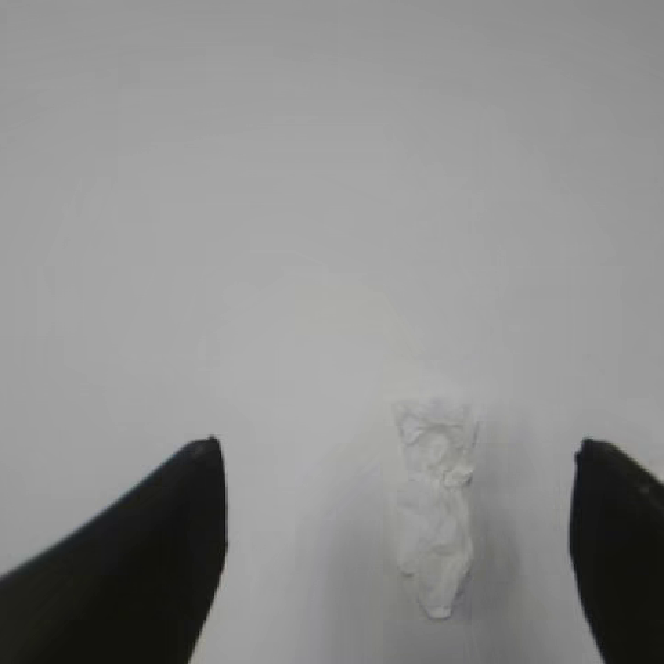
The crumpled tissue is on the left or the right of the end effector?
Right.
Need depth of the crumpled tissue from the camera. Measure in cm.
33.7 centimeters.
